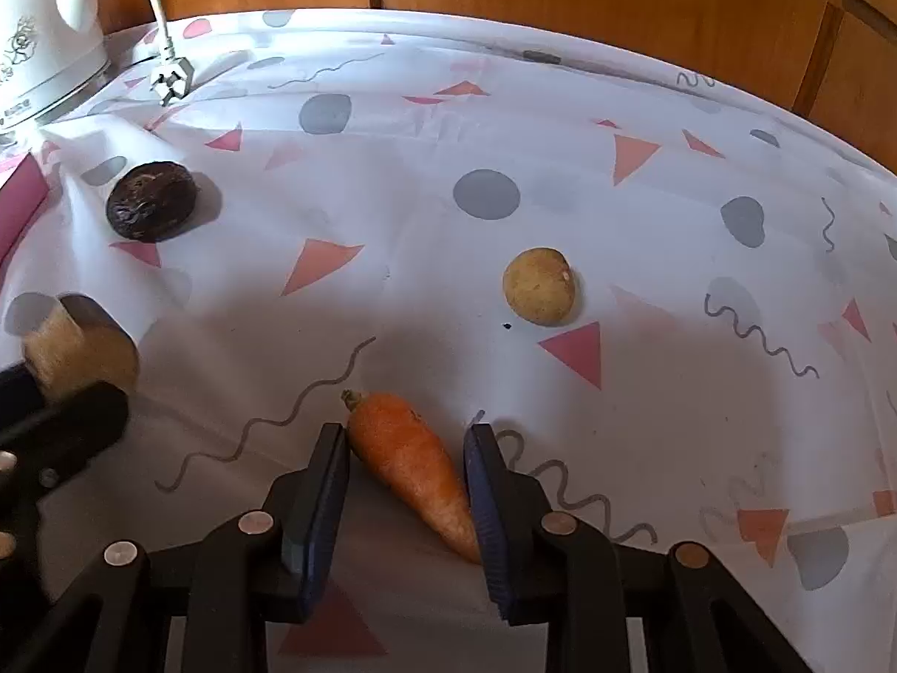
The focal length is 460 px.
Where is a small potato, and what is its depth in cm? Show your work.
Pixel: (536, 284)
Edge pixels: (539, 248), (539, 325)
Size in the image = 325 - 248 = 77 px
Real size: about 2.7 cm
Distance from the camera = focal length * real size / size in the image = 460 * 2.7 / 77 = 16.1 cm
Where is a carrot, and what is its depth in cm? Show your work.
Pixel: (392, 441)
Edge pixels: (394, 492), (443, 448)
Size in the image = sqrt((443 - 394)^2 + (492 - 448)^2) = 66 px
Real size: about 1.7 cm
Distance from the camera = focal length * real size / size in the image = 460 * 1.7 / 66 = 11.8 cm
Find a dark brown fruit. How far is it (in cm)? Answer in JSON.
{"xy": [154, 197], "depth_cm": 16.9}
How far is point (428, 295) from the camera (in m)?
0.166
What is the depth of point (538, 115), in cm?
21.2
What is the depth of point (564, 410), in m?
0.137
